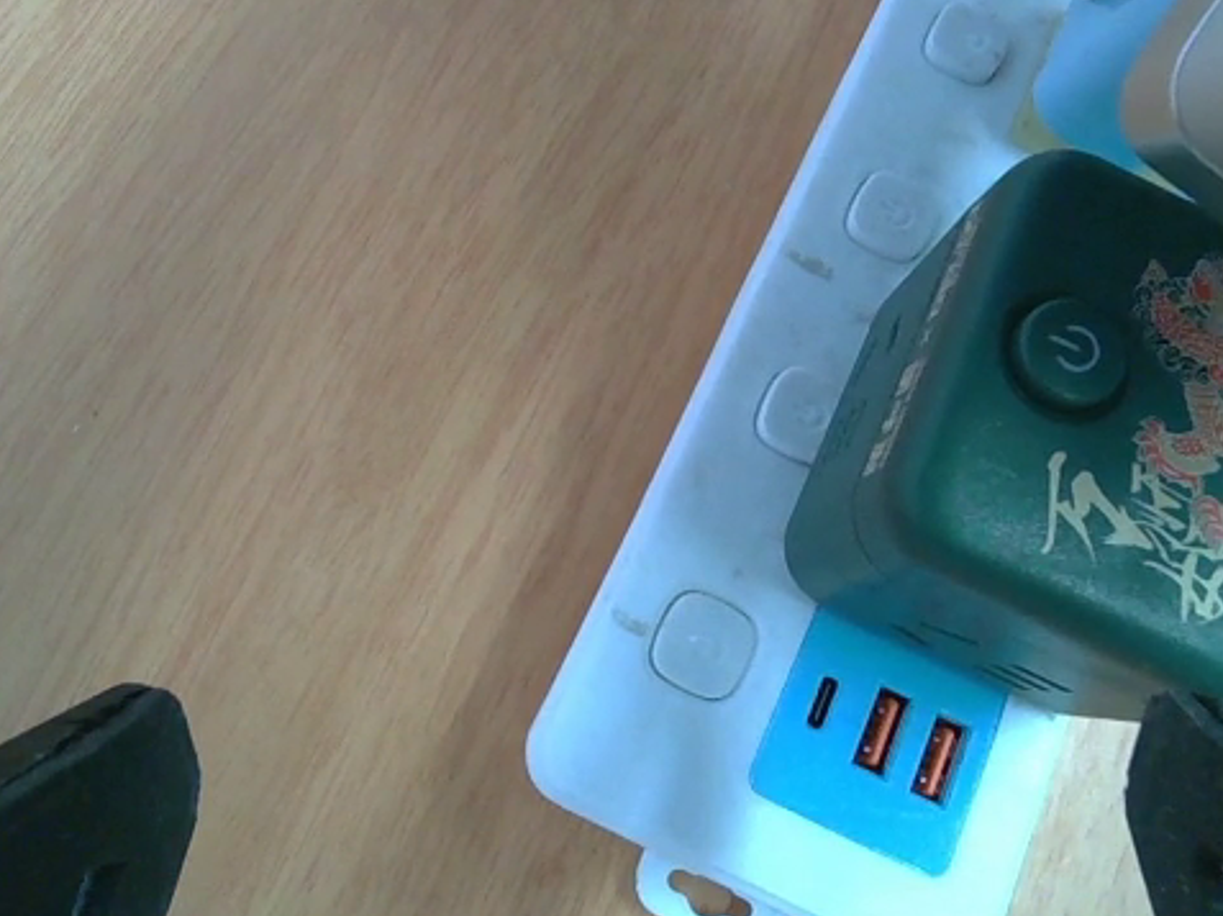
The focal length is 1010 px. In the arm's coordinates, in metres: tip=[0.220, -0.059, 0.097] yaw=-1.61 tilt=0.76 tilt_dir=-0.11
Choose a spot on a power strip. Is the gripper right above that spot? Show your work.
Power strip: pixel (655, 714)
Spot straight below the gripper: (637, 732)
Offset right in the picture: about 0.003 m
Offset up in the picture: about 0.003 m
Picture right, in the arm's axes = (cos(yaw), sin(yaw)) = (cos(-1.61), sin(-1.61)) = (-0.039, -0.999)
Picture up, in the arm's axes = (-sin(yaw), cos(yaw)) = (0.999, -0.039)
Move = offset right * picture right + offset up * picture up = 0.003 * (-0.039, -0.999) + 0.003 * (0.999, -0.039) = (0.003, -0.003) m
Goal = tip + move = (0.220, -0.059) + (0.003, -0.003) = (0.223, -0.062) m
Length of the move = sqrt(0.003^2 + (-0.003)^2) = 0.004 m
Lined up (within 0.02 m)? 0.004 < 0.02, so yes
